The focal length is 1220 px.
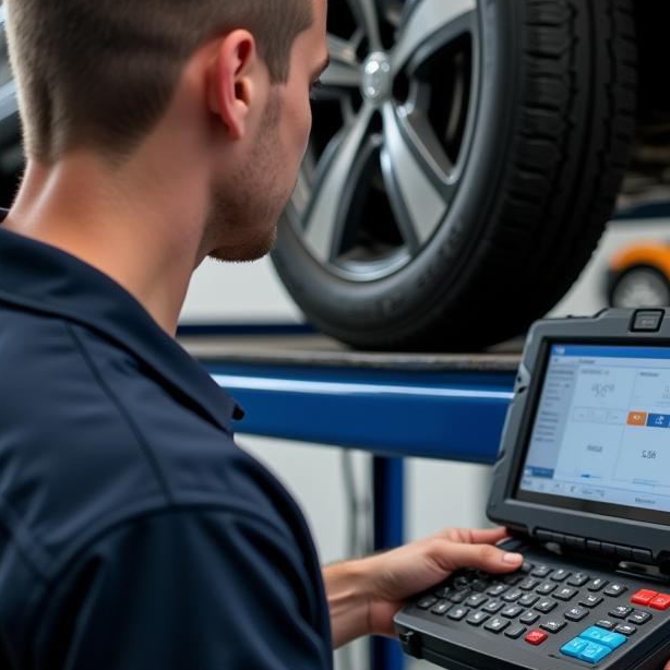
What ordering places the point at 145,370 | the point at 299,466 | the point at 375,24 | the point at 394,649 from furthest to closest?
1. the point at 299,466
2. the point at 394,649
3. the point at 375,24
4. the point at 145,370

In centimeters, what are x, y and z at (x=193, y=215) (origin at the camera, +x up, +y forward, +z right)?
(7, 72, -8)

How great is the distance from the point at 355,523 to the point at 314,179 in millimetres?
2007

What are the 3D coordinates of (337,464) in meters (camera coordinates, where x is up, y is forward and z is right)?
(-0.57, 5.41, 0.01)

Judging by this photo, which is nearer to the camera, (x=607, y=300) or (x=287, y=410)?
(x=287, y=410)

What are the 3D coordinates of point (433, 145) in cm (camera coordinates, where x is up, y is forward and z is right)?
(20, 128, 10)

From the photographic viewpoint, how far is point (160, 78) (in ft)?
2.24

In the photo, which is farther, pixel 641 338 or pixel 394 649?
pixel 394 649

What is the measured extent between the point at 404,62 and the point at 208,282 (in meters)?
4.04

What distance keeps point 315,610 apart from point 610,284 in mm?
5067

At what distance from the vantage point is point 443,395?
1.12 metres

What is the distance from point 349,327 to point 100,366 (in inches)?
30.0

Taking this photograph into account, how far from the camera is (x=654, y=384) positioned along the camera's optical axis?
0.89 meters

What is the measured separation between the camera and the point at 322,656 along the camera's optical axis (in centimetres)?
62

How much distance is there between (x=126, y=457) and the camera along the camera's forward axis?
1.86 ft

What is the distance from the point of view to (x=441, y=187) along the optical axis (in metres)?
1.24

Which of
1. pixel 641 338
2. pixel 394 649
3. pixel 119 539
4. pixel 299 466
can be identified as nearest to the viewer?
pixel 119 539

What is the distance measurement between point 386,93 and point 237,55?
0.64 metres

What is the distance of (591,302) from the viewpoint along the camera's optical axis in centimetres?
633

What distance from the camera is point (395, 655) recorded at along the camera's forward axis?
2505mm

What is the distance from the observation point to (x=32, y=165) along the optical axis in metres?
0.73

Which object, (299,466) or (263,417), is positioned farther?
(299,466)

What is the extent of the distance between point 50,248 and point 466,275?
61 cm
